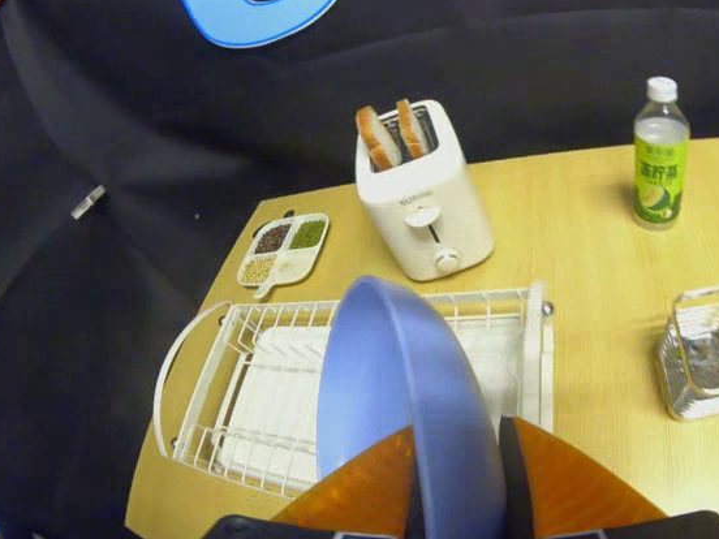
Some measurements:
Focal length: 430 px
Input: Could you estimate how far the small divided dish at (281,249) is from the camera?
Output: 0.689m
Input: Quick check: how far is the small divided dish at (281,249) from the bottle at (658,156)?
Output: 0.558m
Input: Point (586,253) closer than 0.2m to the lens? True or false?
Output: false
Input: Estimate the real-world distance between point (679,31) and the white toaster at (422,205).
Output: 0.524m
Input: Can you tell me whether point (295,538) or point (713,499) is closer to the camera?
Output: point (295,538)
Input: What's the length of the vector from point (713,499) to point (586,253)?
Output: 0.352m
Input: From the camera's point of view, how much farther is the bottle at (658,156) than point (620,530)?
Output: 0.288m
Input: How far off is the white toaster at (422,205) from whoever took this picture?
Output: 0.434m
